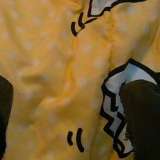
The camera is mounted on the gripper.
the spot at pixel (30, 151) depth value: 0.227 m
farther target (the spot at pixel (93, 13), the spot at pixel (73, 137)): The spot at pixel (93, 13)
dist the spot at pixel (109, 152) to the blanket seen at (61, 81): 0.092 m
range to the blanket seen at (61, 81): 0.235 m
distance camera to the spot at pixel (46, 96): 0.227 m
